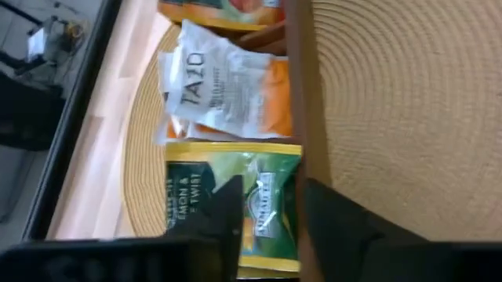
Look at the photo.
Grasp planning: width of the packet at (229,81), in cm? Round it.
7
